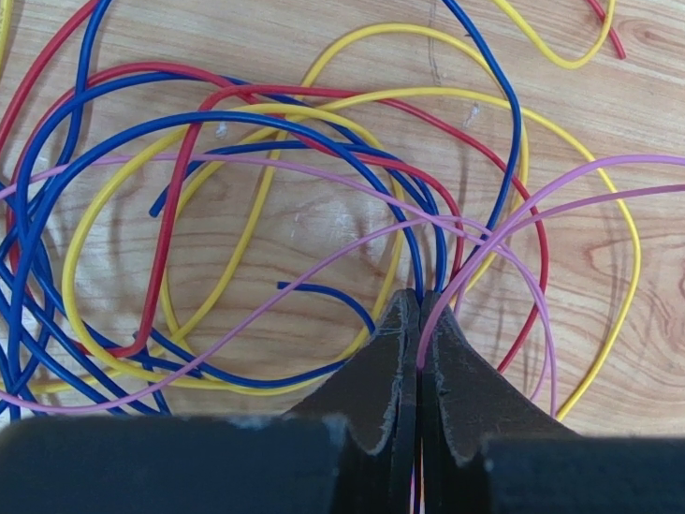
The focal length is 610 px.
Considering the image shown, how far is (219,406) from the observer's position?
0.156m

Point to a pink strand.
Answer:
(659, 165)

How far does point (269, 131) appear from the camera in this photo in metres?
0.145

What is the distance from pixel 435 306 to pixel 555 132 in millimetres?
71

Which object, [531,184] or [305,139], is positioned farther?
[531,184]

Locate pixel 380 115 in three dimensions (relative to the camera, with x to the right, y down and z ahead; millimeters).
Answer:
(10, -36, 153)

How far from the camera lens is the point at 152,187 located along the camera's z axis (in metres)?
0.143

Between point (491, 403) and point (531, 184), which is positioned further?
point (531, 184)

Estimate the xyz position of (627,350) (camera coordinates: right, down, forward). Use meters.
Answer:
(0.092, 0.031, 0.188)

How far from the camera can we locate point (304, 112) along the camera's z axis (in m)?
0.144

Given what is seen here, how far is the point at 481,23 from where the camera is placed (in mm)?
155

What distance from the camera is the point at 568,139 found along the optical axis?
16.7cm

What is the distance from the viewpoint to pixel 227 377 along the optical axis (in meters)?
0.153

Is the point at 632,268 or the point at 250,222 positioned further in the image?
the point at 632,268

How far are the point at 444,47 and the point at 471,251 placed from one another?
5.5cm

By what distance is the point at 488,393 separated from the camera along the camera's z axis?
3.30 inches

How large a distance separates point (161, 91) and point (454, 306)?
0.299 ft

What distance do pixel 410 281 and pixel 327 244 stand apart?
25 millimetres
